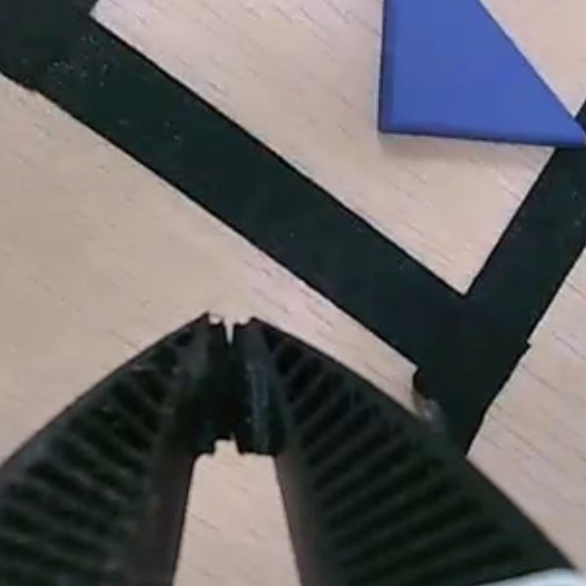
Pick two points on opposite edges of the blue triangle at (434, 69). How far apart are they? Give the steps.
Actual span: about 3.3 cm
Edges: (377, 116), (495, 21)
Apparent span = sqrt((495 - 377)^2 + (116 - 21)^2) = 151 px
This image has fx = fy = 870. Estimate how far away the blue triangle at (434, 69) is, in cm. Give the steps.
Depth = focal length * actual span / apparent span = 870 * 3.3 / 151 = 19.0 cm
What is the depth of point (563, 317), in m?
0.199
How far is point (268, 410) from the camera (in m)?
0.118
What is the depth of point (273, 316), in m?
0.185
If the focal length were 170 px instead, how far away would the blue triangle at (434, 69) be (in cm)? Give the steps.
Depth = focal length * actual span / apparent span = 170 * 3.3 / 151 = 3.7 cm
